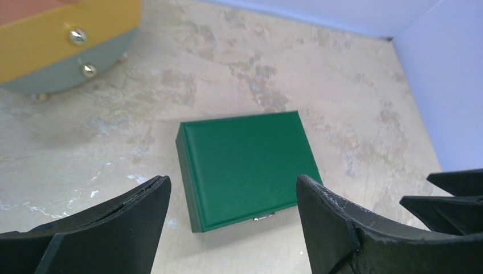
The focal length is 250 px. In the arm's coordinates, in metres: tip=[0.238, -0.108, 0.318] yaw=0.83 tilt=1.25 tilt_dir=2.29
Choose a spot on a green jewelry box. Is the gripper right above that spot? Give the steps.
Green jewelry box: pixel (245, 155)
Where the gripper would land: (179, 220)
Gap right in the picture ~ 0.088 m
Gap up in the picture ~ 0.099 m
Picture right, in the arm's axes = (cos(yaw), sin(yaw)) = (cos(0.83), sin(0.83)) = (0.675, 0.738)
Picture up, in the arm's axes = (-sin(yaw), cos(yaw)) = (-0.738, 0.675)
Move = gap right * picture right + gap up * picture up = 0.088 * (0.675, 0.738) + 0.099 * (-0.738, 0.675) = (-0.014, 0.132) m
New position = tip + move = (0.238, -0.108) + (-0.014, 0.132) = (0.224, 0.024) m
Length of the move = sqrt((-0.014)**2 + 0.132**2) = 0.133 m
Lined up (within 0.02 m)? 0.133 >= 0.02, so no
